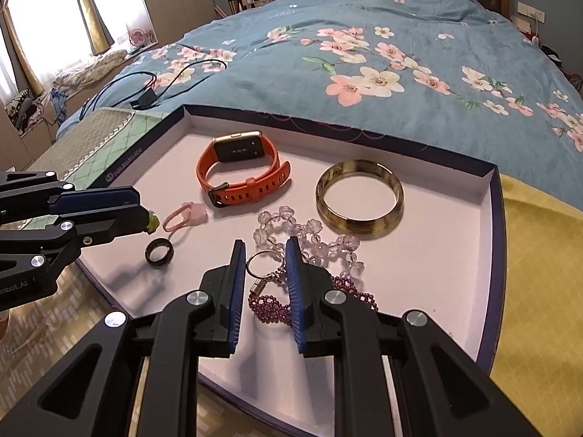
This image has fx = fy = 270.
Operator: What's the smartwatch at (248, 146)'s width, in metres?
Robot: 0.065 m.
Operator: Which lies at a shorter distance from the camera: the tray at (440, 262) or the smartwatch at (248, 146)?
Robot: The tray.
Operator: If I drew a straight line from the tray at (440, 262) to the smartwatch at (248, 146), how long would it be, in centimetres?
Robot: 16.8 cm.
